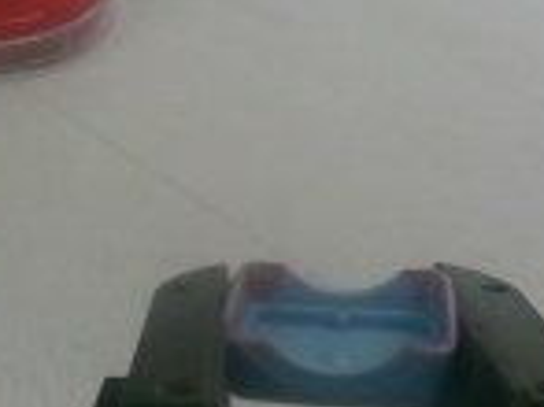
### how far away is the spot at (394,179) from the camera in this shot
220 millimetres

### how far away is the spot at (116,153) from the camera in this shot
218 millimetres

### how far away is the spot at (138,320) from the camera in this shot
175 millimetres

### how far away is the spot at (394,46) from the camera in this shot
272 millimetres

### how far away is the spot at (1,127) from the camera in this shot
222 millimetres

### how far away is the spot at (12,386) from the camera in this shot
159 millimetres

